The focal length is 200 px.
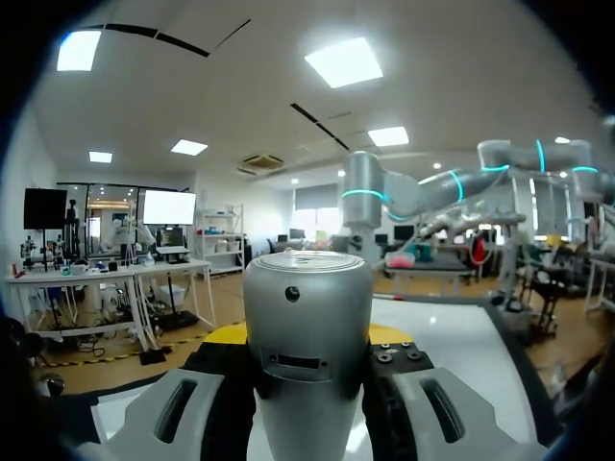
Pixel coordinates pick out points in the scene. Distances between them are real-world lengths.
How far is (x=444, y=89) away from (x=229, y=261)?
18.050 ft

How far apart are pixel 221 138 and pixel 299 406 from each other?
3634 mm

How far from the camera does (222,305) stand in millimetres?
2582

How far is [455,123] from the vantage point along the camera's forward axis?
210.6cm

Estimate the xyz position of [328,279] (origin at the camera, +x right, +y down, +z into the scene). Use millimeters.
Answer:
(6, 14, 69)

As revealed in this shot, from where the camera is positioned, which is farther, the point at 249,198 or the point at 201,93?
the point at 249,198

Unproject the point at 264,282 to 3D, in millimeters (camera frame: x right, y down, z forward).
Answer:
(-17, 17, 73)

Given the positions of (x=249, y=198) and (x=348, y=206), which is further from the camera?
(x=249, y=198)

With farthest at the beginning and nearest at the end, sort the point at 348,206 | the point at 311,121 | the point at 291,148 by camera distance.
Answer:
1. the point at 291,148
2. the point at 311,121
3. the point at 348,206

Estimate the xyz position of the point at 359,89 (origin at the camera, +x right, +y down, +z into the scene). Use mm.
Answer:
(545, -1691, 1834)

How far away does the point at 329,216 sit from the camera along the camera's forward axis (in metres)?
5.430

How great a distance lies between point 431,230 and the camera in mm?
1539

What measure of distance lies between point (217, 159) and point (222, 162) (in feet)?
0.652

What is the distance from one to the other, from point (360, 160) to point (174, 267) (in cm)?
174.6

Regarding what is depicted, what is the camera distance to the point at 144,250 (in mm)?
2413

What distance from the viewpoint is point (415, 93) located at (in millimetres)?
1722

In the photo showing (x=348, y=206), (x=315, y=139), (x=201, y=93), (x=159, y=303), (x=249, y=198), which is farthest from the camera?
(x=249, y=198)

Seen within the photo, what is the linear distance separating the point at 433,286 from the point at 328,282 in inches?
145.08

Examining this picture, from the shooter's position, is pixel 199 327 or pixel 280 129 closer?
pixel 199 327

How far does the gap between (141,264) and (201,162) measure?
10.330 ft

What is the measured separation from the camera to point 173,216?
71.10 inches

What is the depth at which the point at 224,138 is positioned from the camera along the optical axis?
9.528ft

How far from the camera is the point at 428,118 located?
218.9cm
